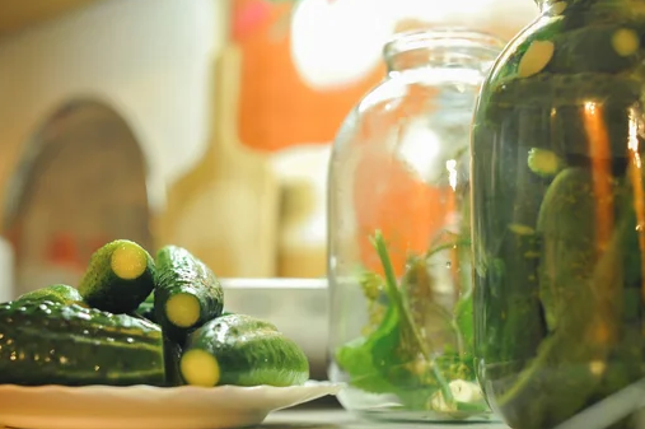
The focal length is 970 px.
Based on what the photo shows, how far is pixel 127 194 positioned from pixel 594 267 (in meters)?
1.66

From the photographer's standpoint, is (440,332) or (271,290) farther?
(271,290)

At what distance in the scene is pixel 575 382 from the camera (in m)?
0.48

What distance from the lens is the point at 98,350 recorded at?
541mm

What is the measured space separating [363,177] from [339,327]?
0.38ft

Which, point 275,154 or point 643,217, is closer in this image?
point 643,217

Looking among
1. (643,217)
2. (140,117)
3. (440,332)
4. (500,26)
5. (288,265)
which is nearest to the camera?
(643,217)

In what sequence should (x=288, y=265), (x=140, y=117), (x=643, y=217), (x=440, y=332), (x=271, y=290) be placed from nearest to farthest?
(x=643, y=217) → (x=440, y=332) → (x=271, y=290) → (x=288, y=265) → (x=140, y=117)

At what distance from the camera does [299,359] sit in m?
0.60

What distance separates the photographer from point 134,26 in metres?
2.10

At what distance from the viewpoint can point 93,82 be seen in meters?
2.19

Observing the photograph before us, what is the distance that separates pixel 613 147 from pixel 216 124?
1.38 meters

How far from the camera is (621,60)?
0.50 meters

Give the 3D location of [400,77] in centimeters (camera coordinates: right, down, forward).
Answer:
(6, -11, 75)

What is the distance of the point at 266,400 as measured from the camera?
55 centimetres

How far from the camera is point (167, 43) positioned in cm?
201

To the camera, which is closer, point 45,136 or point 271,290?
point 271,290

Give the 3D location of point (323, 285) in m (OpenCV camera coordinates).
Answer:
(0.00, 0.07, 0.94)

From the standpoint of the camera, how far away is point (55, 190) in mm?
2272

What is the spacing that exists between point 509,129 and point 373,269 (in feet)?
0.70

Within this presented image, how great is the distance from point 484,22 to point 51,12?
1260 millimetres

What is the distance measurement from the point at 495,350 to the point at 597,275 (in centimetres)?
7

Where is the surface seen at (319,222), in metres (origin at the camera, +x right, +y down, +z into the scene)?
(0.00, 0.01, 1.68)
